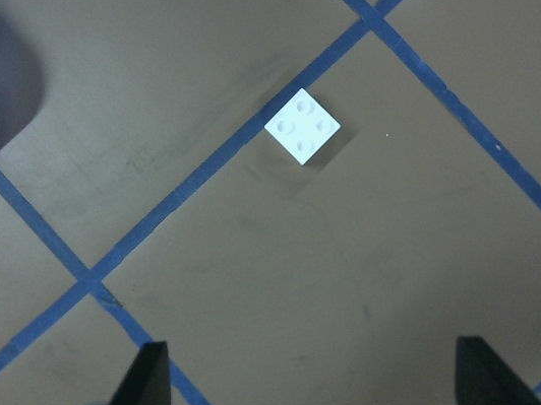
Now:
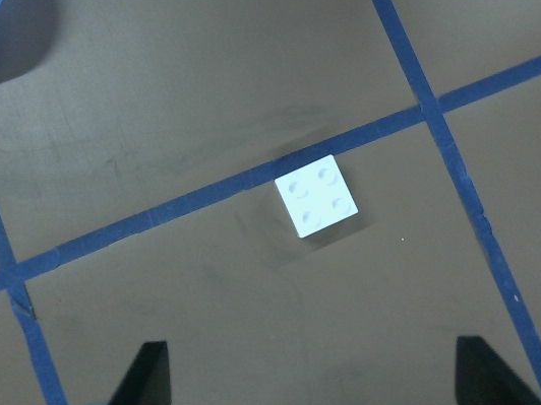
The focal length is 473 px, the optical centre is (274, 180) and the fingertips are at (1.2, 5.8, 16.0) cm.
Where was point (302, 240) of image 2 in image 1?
[305, 166]
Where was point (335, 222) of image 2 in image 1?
[325, 142]
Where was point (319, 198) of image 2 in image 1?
[305, 127]
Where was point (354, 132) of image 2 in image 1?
[315, 62]
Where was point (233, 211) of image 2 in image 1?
[241, 165]
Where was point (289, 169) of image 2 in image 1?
[273, 113]
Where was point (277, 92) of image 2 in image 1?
[240, 54]
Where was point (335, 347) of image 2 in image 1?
[363, 241]
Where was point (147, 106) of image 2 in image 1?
[140, 107]
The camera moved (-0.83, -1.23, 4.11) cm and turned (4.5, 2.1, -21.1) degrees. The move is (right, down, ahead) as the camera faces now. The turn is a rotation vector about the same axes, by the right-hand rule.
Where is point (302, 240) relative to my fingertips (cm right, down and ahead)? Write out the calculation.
Same point in image 1: (305, 166)
Lens distortion: small
Without the rotation = (305, 166) rotated by (-4.5, -2.1, 21.1) degrees = (284, 211)
Parallax in y = 211 - 240 = -29 px
Pixels from centre = 211 - 180 = 31 px
Depth = (focal length · move down - pixels from centre · move ahead) / parallax = (473 · (-1.23) - 31 · 4.11) / (-29) = (-581.79 - 127.41) / (-29) = -709.2 / (-29) = 24.5 cm
Right of the camera = (x - centre x) · depth / focal length = (302 - 274) · 24.5 / 473 = 1.5 cm
Down from the camera = (y - centre y) · depth / focal length = (240 - 180) · 24.5 / 473 = 3.1 cm
Offset = (right, down, depth) - fingertips = (1.5, 3.1, 24.5) - (1.2, 5.8, 16.0) = (0.3, -2.7, 8.5) cm
Would closing now pinch that exact spot? no
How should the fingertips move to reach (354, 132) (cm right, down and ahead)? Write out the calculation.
Same point in image 1: (315, 62)
Lens distortion: small
Without the rotation = (315, 62) rotated by (-4.5, -2.1, 21.1) degrees = (330, 119)
Parallax in x = 330 - 354 = -24 px
Pixels from centre = 330 - 274 = 56 px
Depth = (focal length · move right - pixels from centre · move ahead) / parallax = (473 · (-0.83) - 56 · 4.11) / (-24) = (-392.59 - 230.16) / (-24) = -622.75 / (-24) = 25.9 cm
Right of the camera = (x - centre x) · depth / focal length = (354 - 274) · 25.9 / 473 = 4.4 cm
Down from the camera = (y - centre y) · depth / focal length = (132 - 180) · 25.9 / 473 = -2.6 cm
Offset = (right, down, depth) - fingertips = (4.4, -2.6, 25.9) - (1.2, 5.8, 16.0) = (3.2, -8.4, 9.9) cm
Would closing now pinch that exact spot? no
